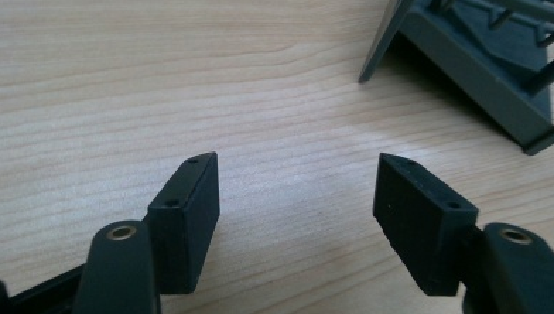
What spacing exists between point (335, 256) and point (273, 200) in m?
0.032

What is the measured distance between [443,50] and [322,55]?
58 mm

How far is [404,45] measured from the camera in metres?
0.187

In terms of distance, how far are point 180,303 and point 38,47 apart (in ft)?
0.448

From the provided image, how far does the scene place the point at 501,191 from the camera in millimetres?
145

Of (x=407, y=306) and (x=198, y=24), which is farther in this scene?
(x=198, y=24)

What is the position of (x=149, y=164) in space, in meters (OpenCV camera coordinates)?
(-0.052, 0.003, 0.122)

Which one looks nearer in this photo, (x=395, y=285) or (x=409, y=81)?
(x=395, y=285)

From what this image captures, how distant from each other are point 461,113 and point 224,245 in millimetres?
142

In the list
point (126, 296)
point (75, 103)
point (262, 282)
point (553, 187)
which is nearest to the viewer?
point (126, 296)

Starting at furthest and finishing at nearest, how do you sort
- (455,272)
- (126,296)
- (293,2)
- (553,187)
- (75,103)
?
1. (293,2)
2. (553,187)
3. (75,103)
4. (455,272)
5. (126,296)

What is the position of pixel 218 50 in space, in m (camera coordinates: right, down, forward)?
(-0.031, -0.056, 0.159)

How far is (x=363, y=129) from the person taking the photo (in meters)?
0.150

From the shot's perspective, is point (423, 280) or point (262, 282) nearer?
point (423, 280)

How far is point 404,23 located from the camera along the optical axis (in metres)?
0.144

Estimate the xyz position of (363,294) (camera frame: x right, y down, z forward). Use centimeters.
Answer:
(3.2, 5.0, 11.2)

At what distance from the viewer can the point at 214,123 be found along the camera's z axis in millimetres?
137

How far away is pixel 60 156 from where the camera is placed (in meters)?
0.118

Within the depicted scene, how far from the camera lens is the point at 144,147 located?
0.413 feet

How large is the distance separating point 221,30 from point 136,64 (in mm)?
50

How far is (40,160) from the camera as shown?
0.116 metres

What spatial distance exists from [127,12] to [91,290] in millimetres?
160

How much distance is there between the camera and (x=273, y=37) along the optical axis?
0.171 metres
